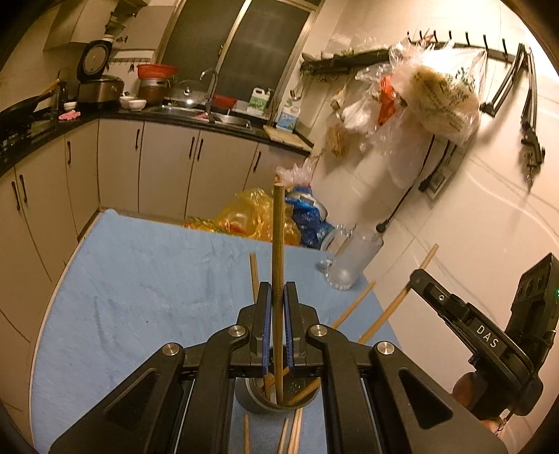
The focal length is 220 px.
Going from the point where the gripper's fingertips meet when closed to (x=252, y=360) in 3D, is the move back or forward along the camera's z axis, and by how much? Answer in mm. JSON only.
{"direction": "back", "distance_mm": 65}

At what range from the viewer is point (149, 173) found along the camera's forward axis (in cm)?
117.2

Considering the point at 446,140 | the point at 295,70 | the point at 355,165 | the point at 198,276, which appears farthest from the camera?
the point at 295,70

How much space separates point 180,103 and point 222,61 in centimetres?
48.7

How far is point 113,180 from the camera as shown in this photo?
1.124 m

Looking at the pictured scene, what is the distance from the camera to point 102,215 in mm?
377

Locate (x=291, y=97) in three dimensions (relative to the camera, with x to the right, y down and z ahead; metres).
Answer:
(0.103, -1.065, 1.454)

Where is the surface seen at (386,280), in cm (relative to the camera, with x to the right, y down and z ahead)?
(36.0, 15.8, 63.8)

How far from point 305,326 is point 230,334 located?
31 mm

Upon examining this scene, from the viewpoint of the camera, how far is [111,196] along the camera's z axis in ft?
3.892

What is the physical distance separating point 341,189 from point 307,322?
0.957m

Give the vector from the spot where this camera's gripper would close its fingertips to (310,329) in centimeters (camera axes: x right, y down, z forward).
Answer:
(1.3, 0.3, -5.3)

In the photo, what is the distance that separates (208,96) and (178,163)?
0.712 metres

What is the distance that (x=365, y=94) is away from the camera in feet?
2.307

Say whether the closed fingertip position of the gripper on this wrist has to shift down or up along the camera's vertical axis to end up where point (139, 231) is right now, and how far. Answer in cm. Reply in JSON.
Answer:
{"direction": "up", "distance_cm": 3.9}

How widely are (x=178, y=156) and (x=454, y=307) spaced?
1.383 meters

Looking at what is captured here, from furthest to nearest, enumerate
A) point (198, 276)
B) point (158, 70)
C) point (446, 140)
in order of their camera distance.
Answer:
1. point (158, 70)
2. point (446, 140)
3. point (198, 276)

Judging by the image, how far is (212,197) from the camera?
4.554ft

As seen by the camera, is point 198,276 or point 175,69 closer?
point 198,276

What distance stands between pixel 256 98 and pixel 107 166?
1.243 metres

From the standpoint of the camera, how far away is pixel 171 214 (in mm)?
1399

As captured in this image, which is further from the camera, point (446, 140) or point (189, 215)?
point (189, 215)

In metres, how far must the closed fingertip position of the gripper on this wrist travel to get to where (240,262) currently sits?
0.328

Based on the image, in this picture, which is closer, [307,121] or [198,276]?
[198,276]

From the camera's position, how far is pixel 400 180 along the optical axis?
0.570 meters

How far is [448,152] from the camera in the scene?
1.478 ft

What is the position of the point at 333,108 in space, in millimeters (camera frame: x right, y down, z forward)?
(303, -689, 1019)
